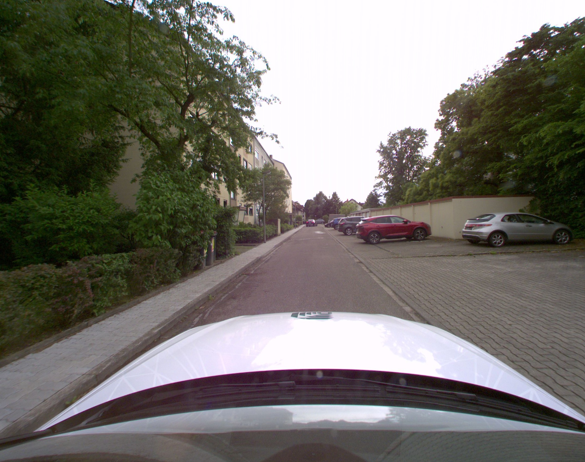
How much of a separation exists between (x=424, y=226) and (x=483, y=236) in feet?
13.1

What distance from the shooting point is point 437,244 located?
12.1 metres

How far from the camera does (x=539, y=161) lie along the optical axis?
11.1 m

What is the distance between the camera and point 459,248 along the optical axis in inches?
399

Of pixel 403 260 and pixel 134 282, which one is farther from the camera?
pixel 403 260

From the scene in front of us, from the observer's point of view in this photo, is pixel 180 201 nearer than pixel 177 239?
Yes

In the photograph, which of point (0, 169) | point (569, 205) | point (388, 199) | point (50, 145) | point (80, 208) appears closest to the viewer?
point (80, 208)

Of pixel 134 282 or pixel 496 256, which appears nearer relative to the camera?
pixel 134 282

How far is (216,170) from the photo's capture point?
10.0m

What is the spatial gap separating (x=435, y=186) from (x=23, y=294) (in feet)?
80.0

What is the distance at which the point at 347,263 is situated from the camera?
27.5ft

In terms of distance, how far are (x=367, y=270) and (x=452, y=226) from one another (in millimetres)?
9450

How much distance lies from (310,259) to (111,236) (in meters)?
5.81

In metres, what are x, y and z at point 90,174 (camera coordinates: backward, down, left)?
(-8.84, -1.92, 6.81)

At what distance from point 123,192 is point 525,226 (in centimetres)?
2121

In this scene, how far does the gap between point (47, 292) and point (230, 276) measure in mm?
3787

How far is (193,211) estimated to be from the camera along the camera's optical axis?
6.21m

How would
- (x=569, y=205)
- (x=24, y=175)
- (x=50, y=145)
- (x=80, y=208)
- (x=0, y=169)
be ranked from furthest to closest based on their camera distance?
(x=569, y=205)
(x=50, y=145)
(x=24, y=175)
(x=0, y=169)
(x=80, y=208)

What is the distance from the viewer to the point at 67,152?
825cm

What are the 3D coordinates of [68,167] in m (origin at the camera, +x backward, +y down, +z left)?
(-8.49, -2.05, 7.21)

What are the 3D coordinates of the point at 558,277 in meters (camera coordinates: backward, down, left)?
(-5.50, 1.06, -6.18)

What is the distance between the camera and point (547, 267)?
640 cm

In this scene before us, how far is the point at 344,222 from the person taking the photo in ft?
75.0
